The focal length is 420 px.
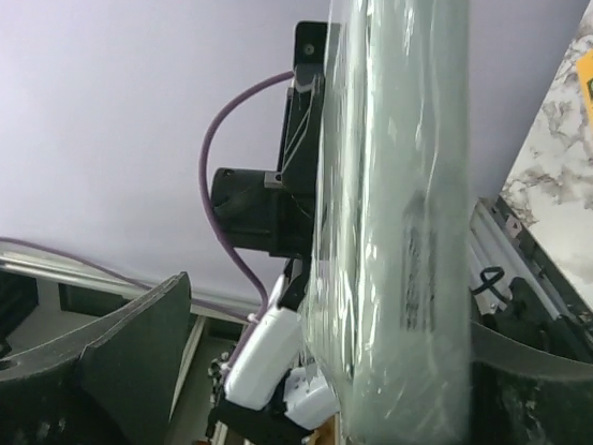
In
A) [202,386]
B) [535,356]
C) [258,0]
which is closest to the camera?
[535,356]

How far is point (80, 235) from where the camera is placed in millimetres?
775

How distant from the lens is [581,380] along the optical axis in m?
0.042

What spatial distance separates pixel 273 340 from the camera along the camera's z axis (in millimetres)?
429

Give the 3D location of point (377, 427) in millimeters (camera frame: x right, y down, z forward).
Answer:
(13, 33, 67)

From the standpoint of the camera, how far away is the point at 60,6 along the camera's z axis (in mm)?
585

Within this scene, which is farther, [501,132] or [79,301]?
[79,301]

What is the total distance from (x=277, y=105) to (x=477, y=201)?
1.171 ft

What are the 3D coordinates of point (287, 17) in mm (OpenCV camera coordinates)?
(-12, -277, 570)

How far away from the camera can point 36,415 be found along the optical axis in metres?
0.061

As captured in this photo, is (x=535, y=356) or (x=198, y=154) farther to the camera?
(x=198, y=154)

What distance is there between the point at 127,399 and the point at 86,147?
69.0 centimetres

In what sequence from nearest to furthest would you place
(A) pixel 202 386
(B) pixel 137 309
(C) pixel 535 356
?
(C) pixel 535 356
(B) pixel 137 309
(A) pixel 202 386

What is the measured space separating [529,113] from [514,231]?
0.176 meters

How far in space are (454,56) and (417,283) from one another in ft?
0.130

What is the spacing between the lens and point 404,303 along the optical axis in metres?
0.068

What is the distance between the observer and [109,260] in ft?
2.606

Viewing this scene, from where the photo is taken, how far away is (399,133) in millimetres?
72

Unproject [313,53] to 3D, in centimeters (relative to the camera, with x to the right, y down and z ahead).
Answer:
(1.3, -13.1, 32.7)

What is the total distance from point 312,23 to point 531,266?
0.392m

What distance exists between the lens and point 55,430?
6.5cm

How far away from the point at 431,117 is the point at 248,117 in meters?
0.588

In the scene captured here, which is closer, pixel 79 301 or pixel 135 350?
pixel 135 350
